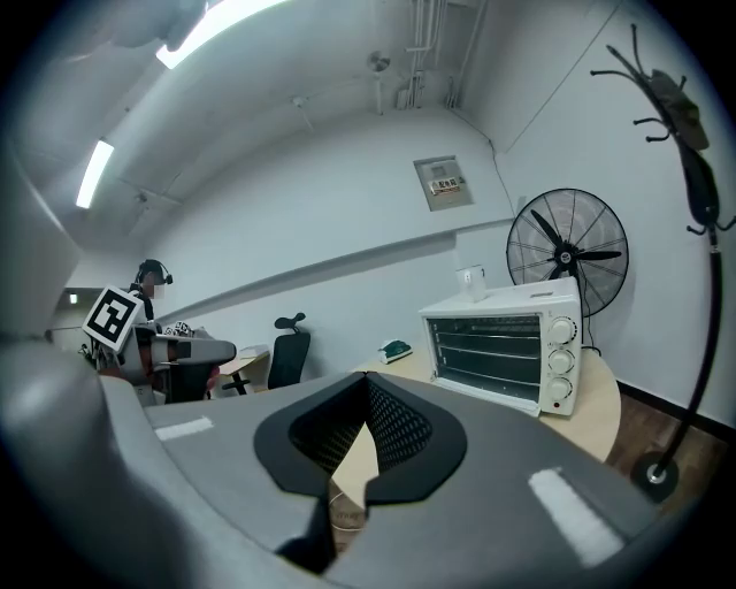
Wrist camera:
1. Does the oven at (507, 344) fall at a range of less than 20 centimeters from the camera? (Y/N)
N
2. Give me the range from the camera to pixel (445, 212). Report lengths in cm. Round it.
Close to 137 centimeters.
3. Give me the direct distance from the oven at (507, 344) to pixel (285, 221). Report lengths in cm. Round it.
They're about 179 centimeters apart.
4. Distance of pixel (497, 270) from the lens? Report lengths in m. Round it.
Pixel (497, 270) sits about 1.37 meters away.
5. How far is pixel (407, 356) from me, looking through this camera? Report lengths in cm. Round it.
84 centimeters.
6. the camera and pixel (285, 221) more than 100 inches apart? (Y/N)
N
